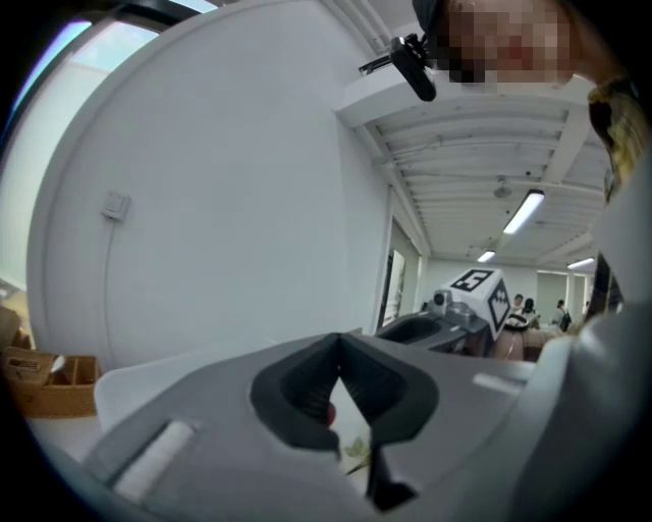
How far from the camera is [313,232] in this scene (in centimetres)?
90.1

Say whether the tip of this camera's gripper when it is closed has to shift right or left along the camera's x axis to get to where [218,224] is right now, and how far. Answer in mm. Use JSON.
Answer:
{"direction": "left", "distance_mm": 453}

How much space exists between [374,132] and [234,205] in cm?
140.5

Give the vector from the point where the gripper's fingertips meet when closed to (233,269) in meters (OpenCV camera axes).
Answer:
(-0.417, -0.013, 0.467)

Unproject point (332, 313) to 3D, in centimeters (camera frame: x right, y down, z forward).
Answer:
(0.8, 39.9, 110.5)

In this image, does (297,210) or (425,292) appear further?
(425,292)

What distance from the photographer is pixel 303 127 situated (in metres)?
0.74

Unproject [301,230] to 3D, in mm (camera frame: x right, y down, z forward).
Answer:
(-169, -163, 832)

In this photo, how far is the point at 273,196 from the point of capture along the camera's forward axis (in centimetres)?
68.2

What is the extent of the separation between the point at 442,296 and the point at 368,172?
4.925 feet

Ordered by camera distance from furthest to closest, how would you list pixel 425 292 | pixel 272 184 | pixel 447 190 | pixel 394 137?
pixel 425 292 > pixel 447 190 > pixel 394 137 > pixel 272 184

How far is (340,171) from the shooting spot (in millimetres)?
1042

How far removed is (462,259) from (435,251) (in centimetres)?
94.0

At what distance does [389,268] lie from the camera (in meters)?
2.62

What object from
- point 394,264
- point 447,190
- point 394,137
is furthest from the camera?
point 394,264

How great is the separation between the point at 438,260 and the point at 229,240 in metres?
5.59

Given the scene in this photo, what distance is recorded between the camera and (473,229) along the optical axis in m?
2.52

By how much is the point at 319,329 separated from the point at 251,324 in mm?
498

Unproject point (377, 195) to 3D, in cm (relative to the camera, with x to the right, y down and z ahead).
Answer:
(49.6, -70.4, 154.8)

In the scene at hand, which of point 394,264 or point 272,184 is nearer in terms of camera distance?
point 272,184

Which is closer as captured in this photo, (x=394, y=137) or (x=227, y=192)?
(x=227, y=192)

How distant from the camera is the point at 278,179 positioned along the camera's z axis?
69.0 centimetres

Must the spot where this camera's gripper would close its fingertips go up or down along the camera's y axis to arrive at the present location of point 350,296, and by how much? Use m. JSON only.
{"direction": "down", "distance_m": 0.257}

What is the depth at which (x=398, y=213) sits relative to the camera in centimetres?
227.7

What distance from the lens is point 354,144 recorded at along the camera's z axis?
1138 millimetres

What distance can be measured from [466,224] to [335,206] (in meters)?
3.02

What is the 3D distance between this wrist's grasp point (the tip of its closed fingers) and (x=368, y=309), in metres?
1.61
